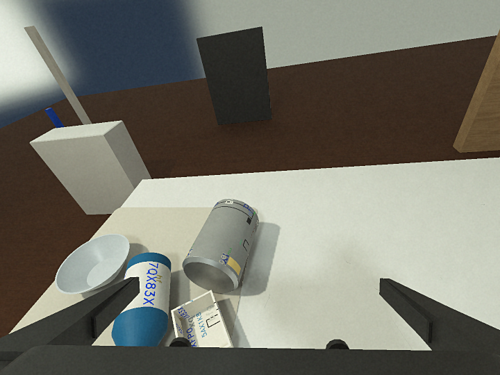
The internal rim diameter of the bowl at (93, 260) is 9.8 centimeters.
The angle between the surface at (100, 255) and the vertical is 43°.
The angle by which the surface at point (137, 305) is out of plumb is 76°.
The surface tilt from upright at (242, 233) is 34°.
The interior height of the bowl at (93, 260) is 2.9 centimeters.
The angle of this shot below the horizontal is 37°.
